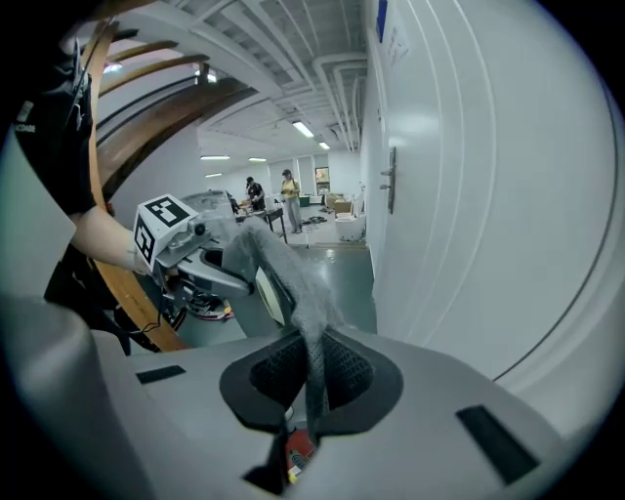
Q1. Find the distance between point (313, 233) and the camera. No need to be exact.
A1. Approx. 373 cm.

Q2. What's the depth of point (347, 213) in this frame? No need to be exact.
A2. Approx. 384 cm.

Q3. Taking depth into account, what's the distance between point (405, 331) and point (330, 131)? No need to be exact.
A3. Approx. 531 cm.

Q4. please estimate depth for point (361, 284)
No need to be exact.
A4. Approx. 153 cm.

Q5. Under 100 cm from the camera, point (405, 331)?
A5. Yes.

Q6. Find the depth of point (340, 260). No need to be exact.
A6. Approx. 201 cm.

